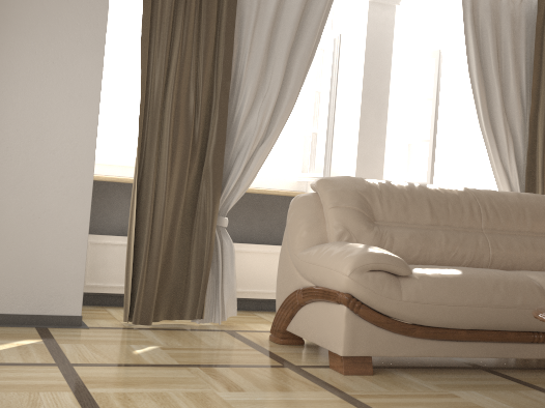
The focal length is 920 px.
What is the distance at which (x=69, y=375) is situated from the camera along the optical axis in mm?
3640

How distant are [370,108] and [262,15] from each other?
3.47ft

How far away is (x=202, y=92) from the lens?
5.14 meters

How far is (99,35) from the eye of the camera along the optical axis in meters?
4.83

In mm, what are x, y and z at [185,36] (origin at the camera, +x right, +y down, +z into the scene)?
(-478, -927, 5070)

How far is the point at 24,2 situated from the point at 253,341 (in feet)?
6.88

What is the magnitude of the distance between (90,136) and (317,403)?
2.08 meters

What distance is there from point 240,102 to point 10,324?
1.75 metres

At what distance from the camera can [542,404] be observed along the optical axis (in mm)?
3737

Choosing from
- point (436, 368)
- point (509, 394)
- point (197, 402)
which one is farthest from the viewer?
point (436, 368)

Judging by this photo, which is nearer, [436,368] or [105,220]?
[436,368]

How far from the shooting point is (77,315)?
484cm

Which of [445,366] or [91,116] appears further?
[91,116]

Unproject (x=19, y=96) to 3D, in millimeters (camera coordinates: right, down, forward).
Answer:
(-1287, -547, 4707)

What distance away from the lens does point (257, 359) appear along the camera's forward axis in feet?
14.0

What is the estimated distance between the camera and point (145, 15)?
5.00m

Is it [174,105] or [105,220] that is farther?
[105,220]

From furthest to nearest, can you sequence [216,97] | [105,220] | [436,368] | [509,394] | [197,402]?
[105,220] > [216,97] > [436,368] > [509,394] > [197,402]

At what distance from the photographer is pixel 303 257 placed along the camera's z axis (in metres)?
4.55

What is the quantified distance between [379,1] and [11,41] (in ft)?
7.95

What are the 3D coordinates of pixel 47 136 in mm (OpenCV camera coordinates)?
(-1156, -350, 4759)

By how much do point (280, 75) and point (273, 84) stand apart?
7cm

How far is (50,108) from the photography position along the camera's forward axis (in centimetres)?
476
